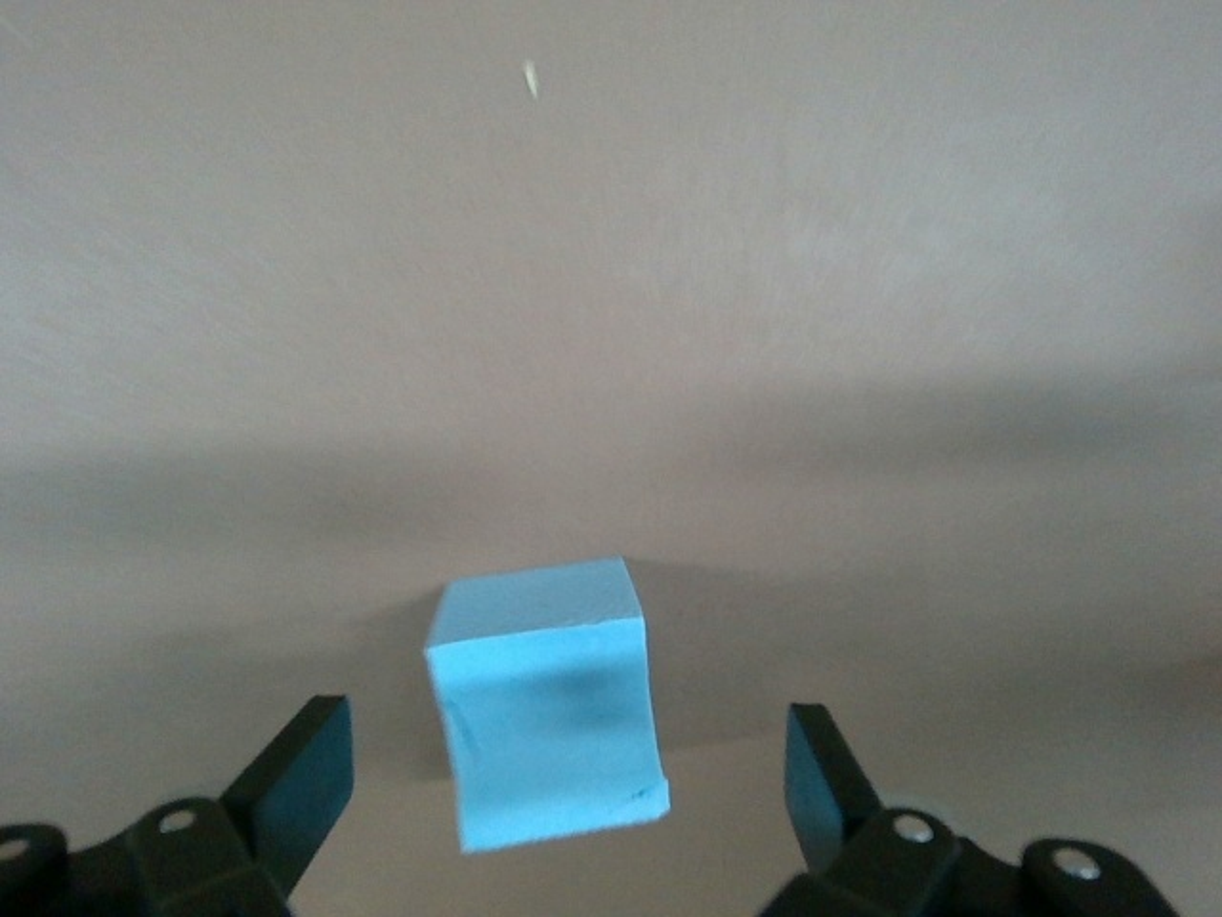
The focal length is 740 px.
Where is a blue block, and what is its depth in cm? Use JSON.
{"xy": [547, 705], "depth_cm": 19.2}
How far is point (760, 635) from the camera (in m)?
0.260
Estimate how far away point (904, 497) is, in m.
0.258
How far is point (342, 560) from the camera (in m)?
0.245
